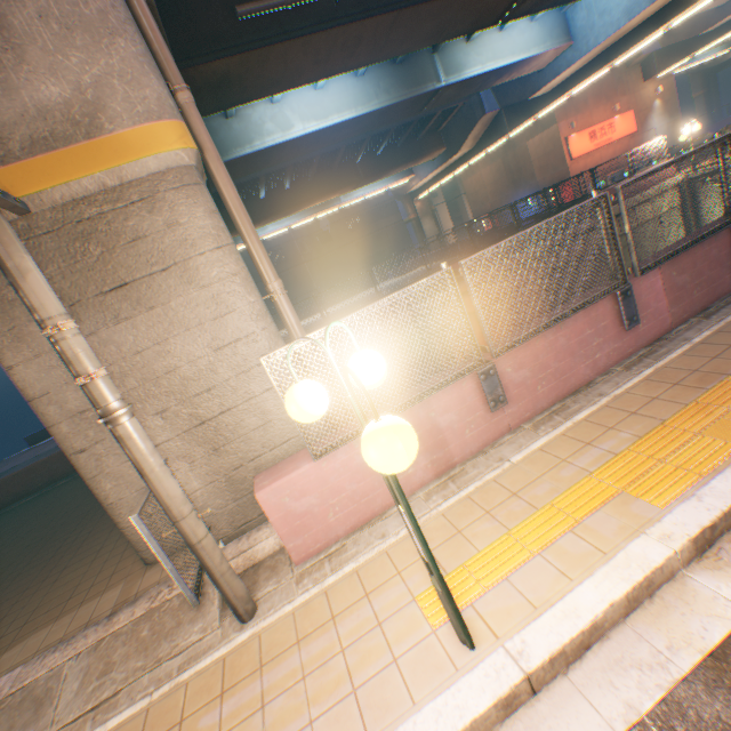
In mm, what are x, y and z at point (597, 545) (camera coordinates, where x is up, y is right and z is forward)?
(-1401, 1810, 2846)

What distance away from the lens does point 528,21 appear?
52.5 ft

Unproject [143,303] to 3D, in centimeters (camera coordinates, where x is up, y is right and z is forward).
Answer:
(77, -275, 452)

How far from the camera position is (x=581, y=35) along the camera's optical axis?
1630 centimetres

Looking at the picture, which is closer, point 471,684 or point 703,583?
point 471,684

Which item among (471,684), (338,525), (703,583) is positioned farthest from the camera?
(338,525)

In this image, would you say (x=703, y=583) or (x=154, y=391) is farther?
(x=154, y=391)

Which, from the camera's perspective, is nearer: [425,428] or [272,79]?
[425,428]

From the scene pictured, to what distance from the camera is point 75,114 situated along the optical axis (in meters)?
4.04

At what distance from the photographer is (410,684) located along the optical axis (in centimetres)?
249

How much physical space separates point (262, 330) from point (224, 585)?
9.86ft

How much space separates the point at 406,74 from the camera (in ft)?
48.1

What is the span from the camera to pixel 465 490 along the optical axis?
13.3 feet

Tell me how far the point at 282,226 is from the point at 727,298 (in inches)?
1136

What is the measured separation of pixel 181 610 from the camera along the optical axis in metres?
3.89

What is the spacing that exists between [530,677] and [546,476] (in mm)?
1848

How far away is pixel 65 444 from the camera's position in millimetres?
4520

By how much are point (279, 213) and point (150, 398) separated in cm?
2248

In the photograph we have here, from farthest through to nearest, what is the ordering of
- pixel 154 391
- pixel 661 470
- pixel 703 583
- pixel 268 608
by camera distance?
1. pixel 154 391
2. pixel 268 608
3. pixel 661 470
4. pixel 703 583

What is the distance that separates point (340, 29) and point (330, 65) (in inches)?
54.0

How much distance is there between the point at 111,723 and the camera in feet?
10.4

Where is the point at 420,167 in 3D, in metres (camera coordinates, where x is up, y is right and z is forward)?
(16.85, 4.71, 31.08)

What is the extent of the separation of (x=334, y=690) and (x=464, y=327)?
339 cm
